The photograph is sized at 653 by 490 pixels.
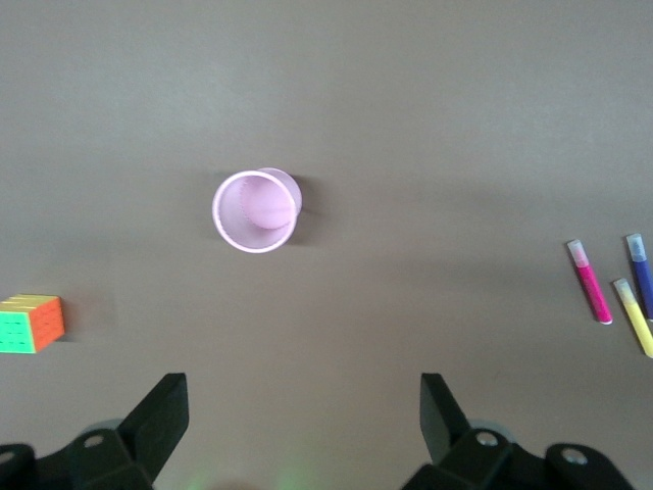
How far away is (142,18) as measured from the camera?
467mm

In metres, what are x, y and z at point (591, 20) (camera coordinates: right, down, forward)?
(0.303, -0.264, 0.454)

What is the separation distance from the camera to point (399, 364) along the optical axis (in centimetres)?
57.8

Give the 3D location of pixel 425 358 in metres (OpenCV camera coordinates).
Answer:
(0.141, 0.159, 0.574)

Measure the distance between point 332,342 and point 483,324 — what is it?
0.708ft

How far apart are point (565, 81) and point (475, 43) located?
119 millimetres

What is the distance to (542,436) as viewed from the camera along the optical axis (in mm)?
602

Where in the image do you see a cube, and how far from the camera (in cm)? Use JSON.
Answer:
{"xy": [31, 323], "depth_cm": 51.6}

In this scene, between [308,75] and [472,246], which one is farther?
[472,246]

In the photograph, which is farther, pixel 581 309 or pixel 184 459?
pixel 184 459

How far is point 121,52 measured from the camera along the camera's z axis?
0.48m

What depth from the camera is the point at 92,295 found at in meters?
0.56

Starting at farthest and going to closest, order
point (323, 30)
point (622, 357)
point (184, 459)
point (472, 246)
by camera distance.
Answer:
1. point (184, 459)
2. point (622, 357)
3. point (472, 246)
4. point (323, 30)

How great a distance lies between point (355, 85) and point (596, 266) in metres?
0.40

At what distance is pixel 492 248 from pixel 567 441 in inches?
13.37

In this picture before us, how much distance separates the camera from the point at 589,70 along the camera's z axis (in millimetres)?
468

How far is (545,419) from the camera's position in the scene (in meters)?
0.59

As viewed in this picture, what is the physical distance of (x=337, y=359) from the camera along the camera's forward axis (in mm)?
579
